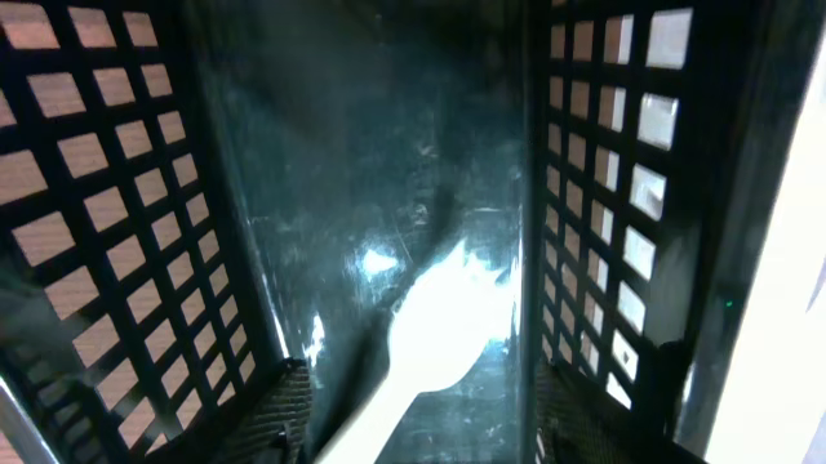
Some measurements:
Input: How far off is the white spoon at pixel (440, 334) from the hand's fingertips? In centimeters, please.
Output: Roughly 7.5 centimeters.
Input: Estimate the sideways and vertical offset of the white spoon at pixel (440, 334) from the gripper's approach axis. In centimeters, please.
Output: Right by 1.0 centimeters / down by 3.9 centimeters.
